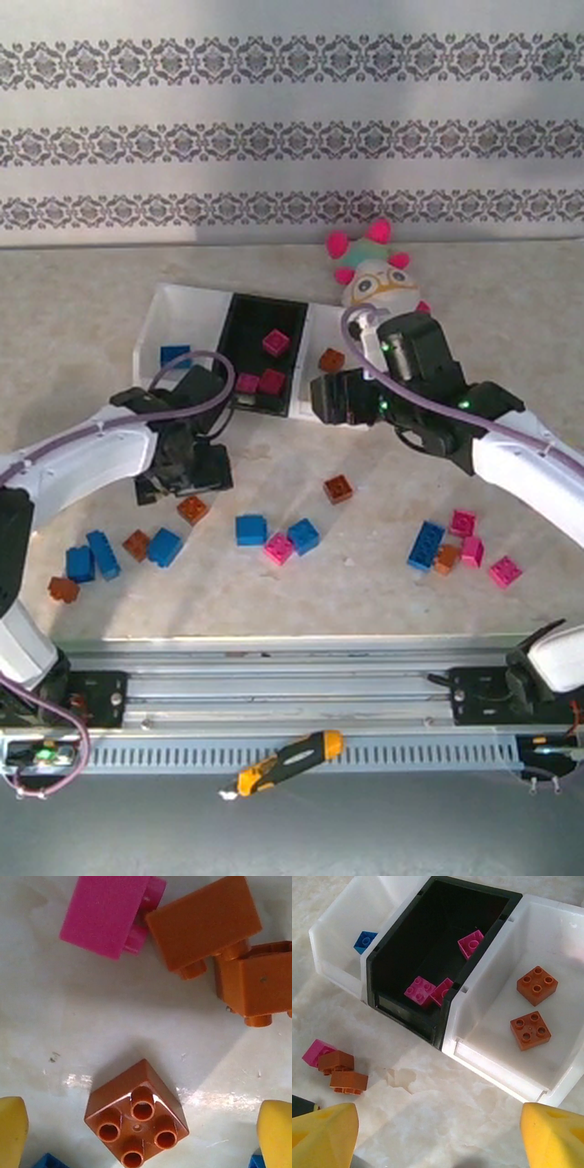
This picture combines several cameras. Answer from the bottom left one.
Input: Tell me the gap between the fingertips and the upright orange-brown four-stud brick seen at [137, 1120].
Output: 0.8 inches
